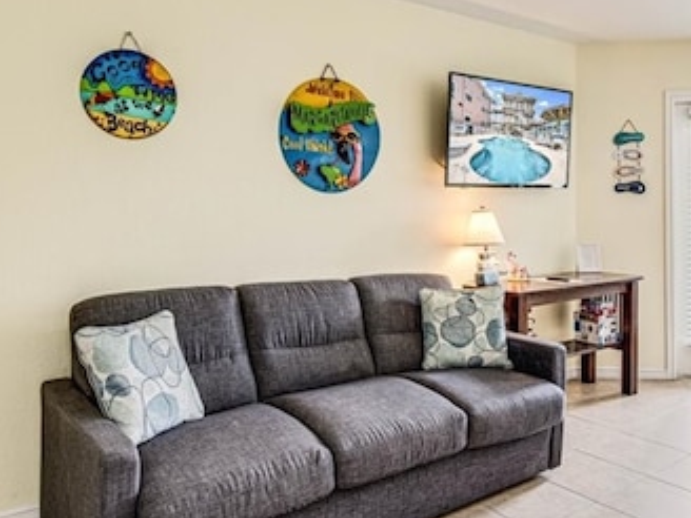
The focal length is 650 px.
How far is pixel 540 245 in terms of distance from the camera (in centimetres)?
433

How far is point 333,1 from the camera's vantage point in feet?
10.9

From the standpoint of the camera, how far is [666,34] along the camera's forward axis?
4.10 meters

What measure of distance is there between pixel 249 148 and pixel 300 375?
1.09m

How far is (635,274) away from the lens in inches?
173

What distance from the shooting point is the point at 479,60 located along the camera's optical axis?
154 inches

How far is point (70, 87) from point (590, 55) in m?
3.41

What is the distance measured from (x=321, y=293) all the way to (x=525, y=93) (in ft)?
6.34

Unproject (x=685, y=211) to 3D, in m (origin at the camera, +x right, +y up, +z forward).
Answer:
(2.42, 0.34, 4.38)

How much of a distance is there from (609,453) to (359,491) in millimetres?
1511

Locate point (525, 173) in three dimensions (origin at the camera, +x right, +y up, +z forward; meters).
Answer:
(1.16, 0.55, 4.02)

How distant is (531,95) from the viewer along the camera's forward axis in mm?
3967

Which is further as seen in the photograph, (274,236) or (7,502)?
(274,236)

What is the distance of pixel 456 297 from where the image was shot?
318 centimetres

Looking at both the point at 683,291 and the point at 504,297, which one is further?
the point at 683,291

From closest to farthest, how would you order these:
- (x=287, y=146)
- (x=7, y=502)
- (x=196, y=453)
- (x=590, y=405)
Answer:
(x=196, y=453) → (x=7, y=502) → (x=287, y=146) → (x=590, y=405)

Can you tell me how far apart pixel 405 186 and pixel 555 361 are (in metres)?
1.29

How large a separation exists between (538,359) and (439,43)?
1915 millimetres

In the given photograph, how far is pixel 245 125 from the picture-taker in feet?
10.1

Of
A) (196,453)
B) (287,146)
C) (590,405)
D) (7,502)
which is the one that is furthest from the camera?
(590,405)

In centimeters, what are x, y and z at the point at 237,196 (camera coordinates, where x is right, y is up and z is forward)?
(-50, 30, 309)

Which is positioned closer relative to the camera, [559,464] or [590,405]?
[559,464]

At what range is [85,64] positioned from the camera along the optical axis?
106 inches
